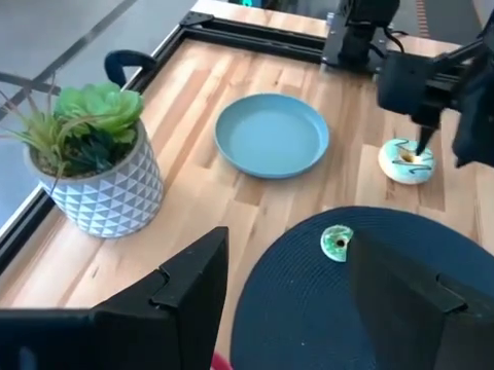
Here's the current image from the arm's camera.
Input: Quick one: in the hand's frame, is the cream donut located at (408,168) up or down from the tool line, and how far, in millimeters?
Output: It's 87 millimeters down in the gripper's frame.
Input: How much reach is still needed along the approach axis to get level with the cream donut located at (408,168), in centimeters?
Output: Looks like 38.6 centimeters.
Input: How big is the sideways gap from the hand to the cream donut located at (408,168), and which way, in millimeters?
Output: Just about 207 millimeters right.
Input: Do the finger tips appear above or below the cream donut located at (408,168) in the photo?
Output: In the photo, the finger tips are below the cream donut located at (408,168).
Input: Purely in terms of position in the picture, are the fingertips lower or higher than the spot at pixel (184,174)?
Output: The fingertips are lower in the picture.
